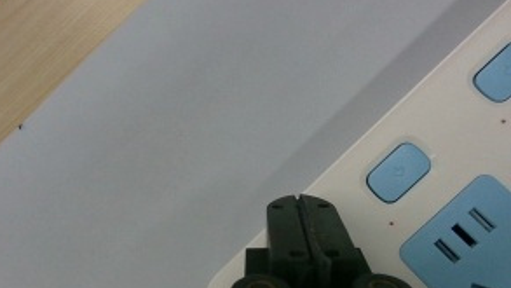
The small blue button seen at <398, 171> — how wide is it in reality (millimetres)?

11mm

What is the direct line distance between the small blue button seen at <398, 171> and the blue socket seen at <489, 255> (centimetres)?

3.3cm

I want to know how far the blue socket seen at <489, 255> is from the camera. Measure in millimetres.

103mm

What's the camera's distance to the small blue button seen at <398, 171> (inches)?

4.4in

